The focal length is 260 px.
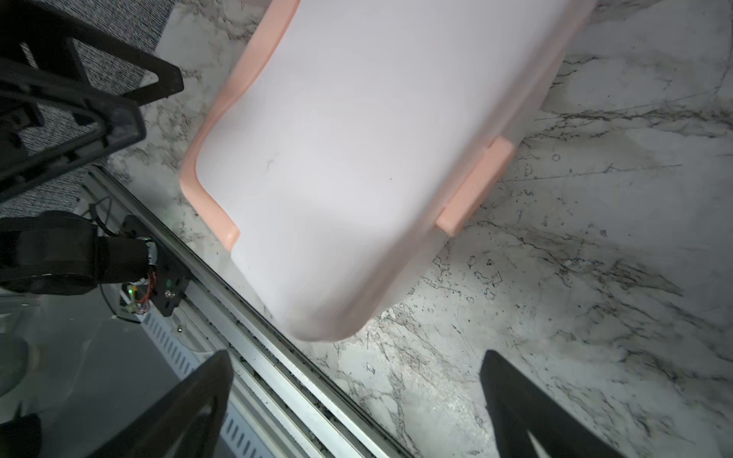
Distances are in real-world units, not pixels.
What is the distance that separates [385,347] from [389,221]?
19.2 cm

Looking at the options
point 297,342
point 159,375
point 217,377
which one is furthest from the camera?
point 159,375

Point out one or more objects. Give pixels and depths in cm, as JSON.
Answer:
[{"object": "metal rail", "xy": [267, 333], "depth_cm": 31.8}]

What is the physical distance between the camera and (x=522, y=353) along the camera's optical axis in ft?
0.685

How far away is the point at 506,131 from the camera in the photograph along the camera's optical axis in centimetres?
10.7

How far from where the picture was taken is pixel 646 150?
7.78 inches

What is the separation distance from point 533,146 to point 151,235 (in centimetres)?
55.1

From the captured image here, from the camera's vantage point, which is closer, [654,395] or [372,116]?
[372,116]

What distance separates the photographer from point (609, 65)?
216mm

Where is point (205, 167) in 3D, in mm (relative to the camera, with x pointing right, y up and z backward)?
(-93, 31, -157)

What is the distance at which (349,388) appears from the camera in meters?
0.261

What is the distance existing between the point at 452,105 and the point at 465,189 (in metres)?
0.031

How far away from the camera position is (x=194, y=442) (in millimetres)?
79

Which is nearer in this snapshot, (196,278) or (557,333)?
(557,333)

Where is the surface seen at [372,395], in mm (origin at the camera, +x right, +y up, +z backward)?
(15, -159, -252)

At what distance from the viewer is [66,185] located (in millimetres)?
548
